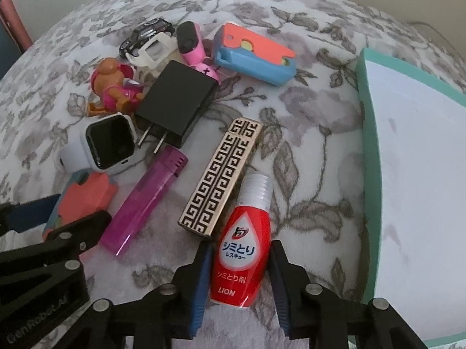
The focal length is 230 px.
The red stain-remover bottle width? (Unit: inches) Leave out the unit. 1.0
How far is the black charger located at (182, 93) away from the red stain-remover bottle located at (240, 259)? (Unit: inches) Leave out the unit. 4.3
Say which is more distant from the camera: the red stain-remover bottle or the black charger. black charger
